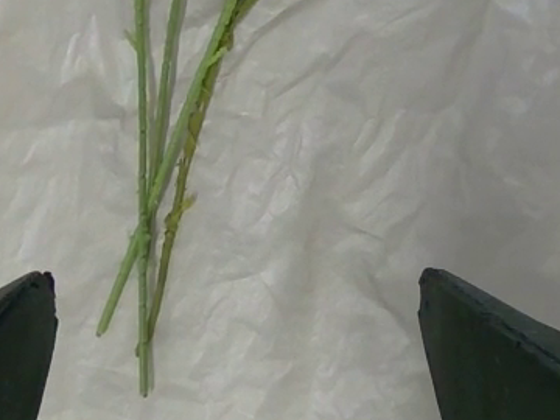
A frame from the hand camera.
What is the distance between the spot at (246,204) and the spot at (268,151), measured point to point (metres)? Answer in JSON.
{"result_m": 0.034}
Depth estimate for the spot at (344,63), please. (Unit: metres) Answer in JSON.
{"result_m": 0.391}
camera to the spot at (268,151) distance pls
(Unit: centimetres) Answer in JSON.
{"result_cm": 39.6}
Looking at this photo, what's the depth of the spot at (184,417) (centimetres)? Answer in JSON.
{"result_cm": 38.8}
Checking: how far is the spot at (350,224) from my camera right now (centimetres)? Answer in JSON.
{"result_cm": 38.0}
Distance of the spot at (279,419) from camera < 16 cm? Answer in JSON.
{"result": false}
